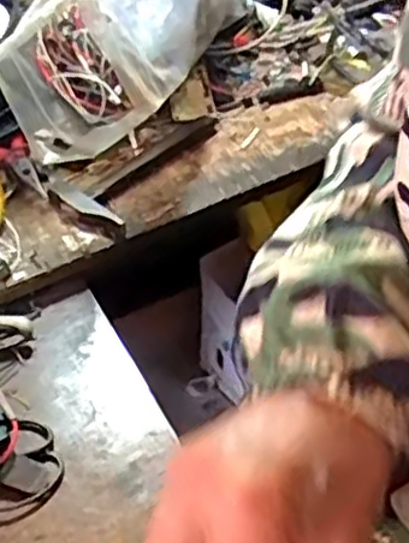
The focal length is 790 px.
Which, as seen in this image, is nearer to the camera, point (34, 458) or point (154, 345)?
point (34, 458)

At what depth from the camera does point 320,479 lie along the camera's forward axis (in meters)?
0.308

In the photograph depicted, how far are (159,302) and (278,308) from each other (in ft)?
4.065

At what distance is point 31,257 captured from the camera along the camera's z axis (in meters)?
0.759

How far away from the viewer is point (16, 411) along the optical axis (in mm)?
683

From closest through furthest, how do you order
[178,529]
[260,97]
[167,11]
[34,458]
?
1. [178,529]
2. [34,458]
3. [167,11]
4. [260,97]

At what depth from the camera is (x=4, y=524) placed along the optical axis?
1.977 ft

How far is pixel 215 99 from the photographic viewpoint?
0.947 meters

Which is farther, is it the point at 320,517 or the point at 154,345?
the point at 154,345

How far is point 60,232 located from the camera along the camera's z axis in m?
0.794

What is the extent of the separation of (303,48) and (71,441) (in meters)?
0.611

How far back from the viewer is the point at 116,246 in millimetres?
787

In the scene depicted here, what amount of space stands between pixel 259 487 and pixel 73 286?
0.518m

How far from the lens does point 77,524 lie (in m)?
0.608

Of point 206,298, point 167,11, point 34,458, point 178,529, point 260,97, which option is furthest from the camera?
point 206,298

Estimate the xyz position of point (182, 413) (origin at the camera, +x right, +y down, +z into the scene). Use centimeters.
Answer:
(-4.7, 29.4, 163.9)

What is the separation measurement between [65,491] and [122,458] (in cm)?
5.4

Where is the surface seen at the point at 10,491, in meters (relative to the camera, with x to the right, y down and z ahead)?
(-0.154, 0.175, 0.617)

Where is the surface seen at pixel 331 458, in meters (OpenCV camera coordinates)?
(0.048, 0.072, 0.312)

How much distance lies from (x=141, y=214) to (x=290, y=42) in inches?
14.88

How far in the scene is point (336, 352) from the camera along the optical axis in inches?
13.48

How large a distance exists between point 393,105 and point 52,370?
0.424 m

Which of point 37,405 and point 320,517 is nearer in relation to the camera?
point 320,517
